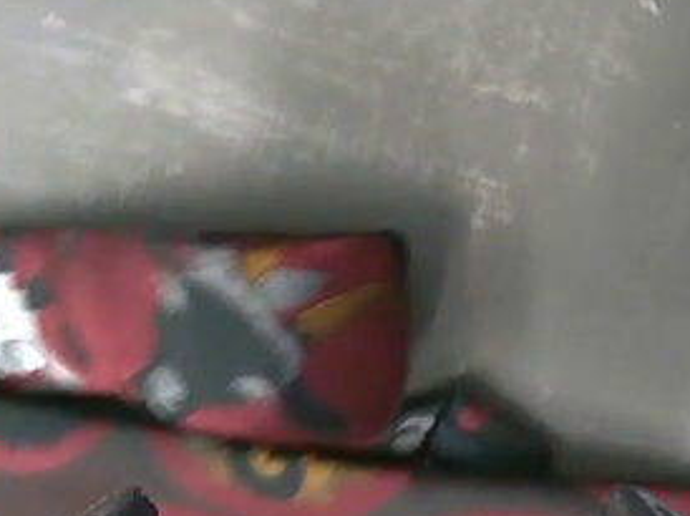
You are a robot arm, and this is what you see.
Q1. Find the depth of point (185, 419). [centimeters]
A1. I'd say 18.4 cm.

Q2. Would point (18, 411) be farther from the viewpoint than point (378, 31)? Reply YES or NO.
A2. YES

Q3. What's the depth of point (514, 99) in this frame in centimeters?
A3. It's 17.0 cm away.

